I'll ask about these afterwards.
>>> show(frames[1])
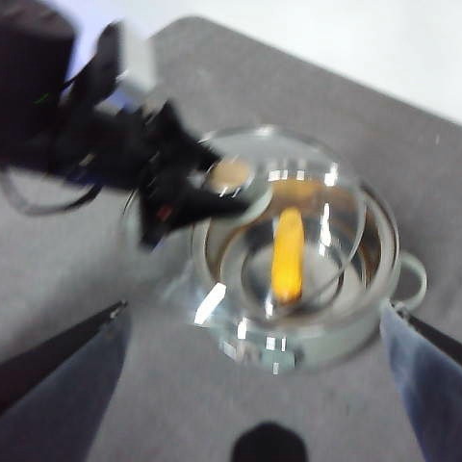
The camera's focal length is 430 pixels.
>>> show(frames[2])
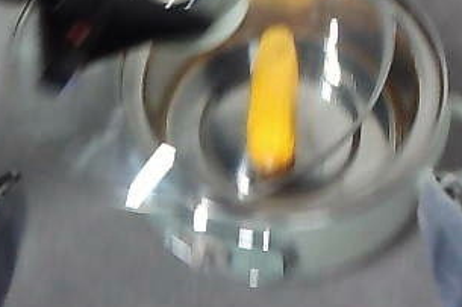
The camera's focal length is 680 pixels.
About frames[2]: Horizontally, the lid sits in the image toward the right.
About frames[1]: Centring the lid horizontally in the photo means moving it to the left.
